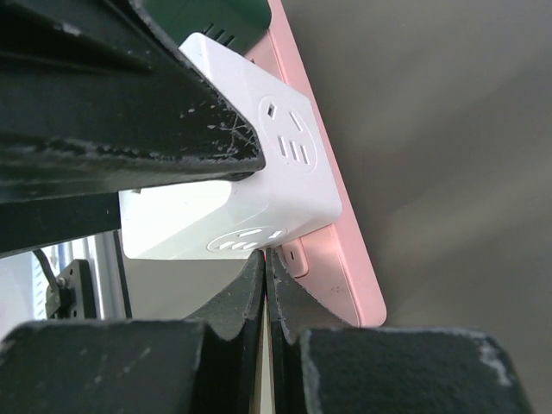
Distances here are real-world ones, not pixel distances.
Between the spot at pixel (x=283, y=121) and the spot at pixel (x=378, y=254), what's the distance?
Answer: Somewhere around 7.4 centimeters.
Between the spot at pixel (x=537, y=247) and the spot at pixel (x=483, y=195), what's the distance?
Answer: Somewhere around 2.5 centimeters.
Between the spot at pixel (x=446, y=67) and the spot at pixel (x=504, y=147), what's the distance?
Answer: Somewhere around 4.4 centimeters.
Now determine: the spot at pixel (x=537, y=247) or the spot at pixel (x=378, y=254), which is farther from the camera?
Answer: The spot at pixel (x=378, y=254) is the more distant one.
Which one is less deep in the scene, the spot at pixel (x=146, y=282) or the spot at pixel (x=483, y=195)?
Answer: The closer one is the spot at pixel (x=483, y=195).
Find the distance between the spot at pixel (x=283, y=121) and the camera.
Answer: 11.9 centimeters.
